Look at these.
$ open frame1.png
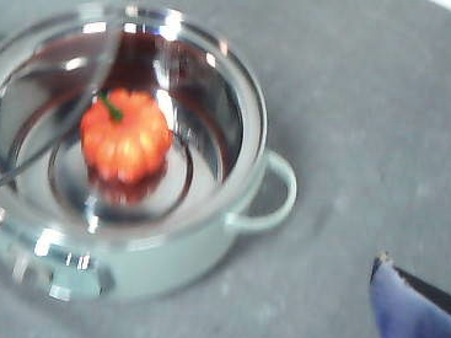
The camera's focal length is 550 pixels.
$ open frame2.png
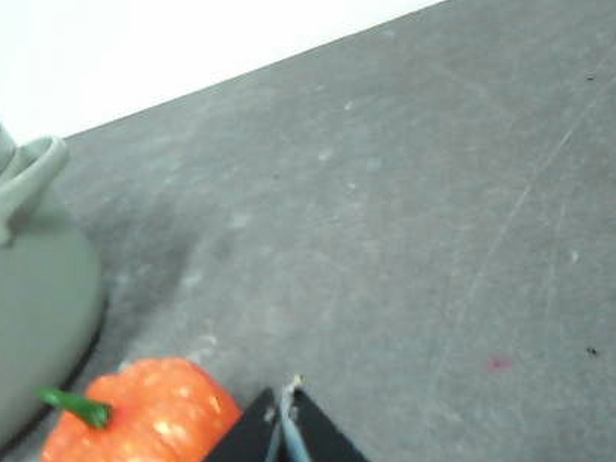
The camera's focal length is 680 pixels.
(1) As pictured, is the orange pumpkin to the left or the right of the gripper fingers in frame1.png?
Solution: left
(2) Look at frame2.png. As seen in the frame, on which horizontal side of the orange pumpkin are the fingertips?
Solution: right
